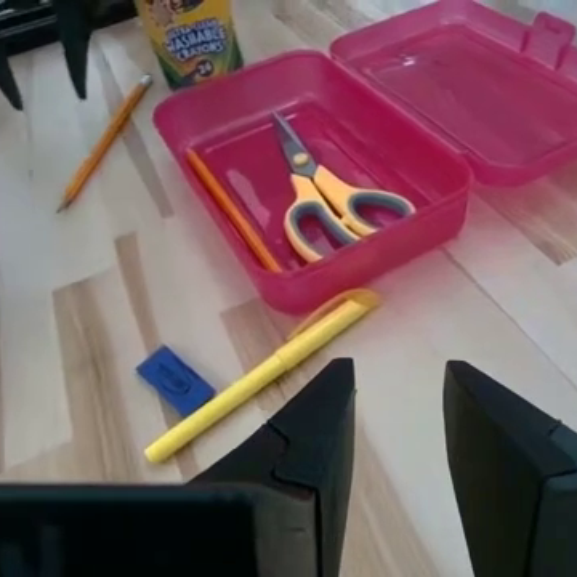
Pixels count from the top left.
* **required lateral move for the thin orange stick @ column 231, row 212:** left
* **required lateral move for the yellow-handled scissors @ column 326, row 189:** left
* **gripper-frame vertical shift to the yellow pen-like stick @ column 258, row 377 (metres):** down 0.073
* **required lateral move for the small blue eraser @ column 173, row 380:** left
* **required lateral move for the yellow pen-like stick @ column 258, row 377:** left
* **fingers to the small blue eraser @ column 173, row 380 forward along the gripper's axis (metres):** 0.132
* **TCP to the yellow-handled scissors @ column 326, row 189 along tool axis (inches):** 9.4
